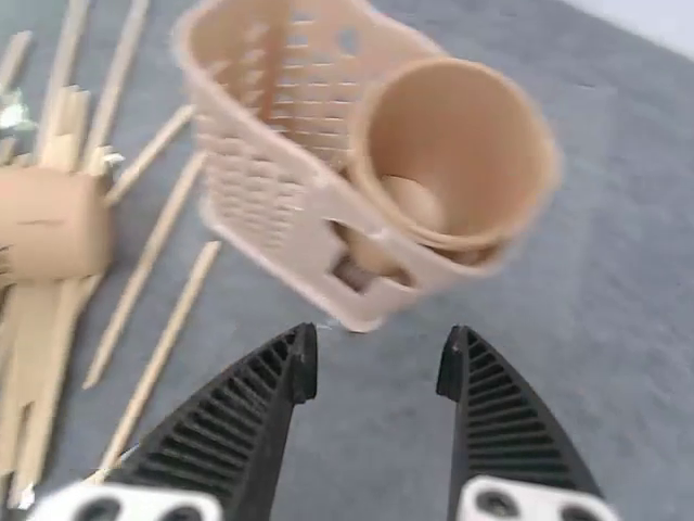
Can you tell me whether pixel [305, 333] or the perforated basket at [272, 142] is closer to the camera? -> Pixel [305, 333]
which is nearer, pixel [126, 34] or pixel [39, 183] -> Pixel [39, 183]
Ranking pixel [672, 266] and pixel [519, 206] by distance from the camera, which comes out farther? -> Pixel [672, 266]
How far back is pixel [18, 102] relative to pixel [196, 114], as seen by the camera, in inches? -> 4.5 in
